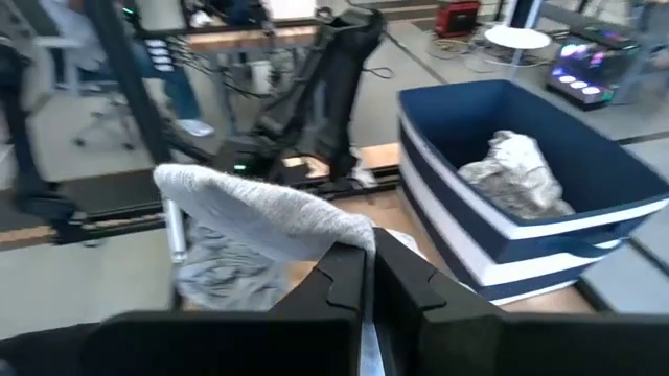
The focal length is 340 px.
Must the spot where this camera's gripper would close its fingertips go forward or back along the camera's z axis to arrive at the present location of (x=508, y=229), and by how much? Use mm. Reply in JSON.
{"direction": "forward", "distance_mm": 330}

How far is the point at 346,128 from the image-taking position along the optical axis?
752 mm

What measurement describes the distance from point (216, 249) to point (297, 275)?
0.168 m

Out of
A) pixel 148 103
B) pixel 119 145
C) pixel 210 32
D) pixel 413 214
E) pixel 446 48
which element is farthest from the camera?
pixel 446 48

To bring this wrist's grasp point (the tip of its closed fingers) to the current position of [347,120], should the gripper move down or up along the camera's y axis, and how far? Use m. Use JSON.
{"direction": "up", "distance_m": 0.166}

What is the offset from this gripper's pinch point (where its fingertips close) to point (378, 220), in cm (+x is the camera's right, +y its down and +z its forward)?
(9.6, 5.8, 69.0)

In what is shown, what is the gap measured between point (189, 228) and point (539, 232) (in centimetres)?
64.8

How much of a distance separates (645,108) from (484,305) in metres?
4.274

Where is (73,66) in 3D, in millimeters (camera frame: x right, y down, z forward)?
(-1754, -826, 2269)

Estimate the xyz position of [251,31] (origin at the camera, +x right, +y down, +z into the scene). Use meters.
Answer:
(-0.451, -0.864, 1.862)

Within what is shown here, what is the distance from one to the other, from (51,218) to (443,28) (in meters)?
4.373

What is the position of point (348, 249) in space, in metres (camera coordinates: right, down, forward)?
(0.004, 0.015, 0.087)

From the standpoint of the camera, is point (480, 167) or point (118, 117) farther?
point (118, 117)

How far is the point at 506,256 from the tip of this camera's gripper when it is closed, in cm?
44.2

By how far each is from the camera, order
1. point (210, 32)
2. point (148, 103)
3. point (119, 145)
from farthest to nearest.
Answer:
point (119, 145), point (210, 32), point (148, 103)

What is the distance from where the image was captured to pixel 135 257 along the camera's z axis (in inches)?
27.98

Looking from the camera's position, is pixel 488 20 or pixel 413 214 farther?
pixel 488 20

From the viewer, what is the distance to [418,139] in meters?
0.600

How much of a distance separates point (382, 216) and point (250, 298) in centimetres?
35.8

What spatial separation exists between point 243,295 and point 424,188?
1.286 feet

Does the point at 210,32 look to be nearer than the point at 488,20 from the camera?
Yes

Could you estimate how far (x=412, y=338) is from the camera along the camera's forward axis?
0.211 ft

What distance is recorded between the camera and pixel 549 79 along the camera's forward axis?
11.194 ft

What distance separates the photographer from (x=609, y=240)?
1.651 ft

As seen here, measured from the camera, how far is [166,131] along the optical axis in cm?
64.3

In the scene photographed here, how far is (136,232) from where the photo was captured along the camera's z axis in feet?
2.494

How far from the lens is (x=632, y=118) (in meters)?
2.984
